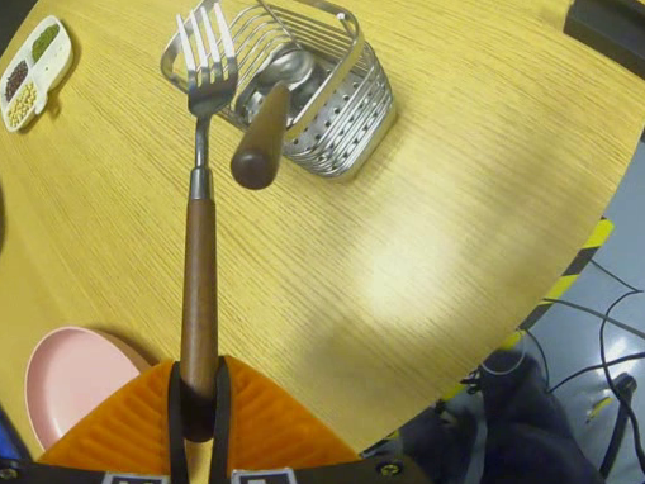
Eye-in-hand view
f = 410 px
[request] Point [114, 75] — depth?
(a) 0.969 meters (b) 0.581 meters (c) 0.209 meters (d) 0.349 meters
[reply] d
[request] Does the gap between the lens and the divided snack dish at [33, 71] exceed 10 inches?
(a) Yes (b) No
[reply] a
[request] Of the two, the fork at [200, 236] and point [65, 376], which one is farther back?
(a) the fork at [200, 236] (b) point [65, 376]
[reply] b
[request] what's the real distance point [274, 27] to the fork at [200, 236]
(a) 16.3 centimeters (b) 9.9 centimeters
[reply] a
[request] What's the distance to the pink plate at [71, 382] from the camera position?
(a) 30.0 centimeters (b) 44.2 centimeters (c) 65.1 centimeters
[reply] a
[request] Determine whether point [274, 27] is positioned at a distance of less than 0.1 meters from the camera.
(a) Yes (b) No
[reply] b
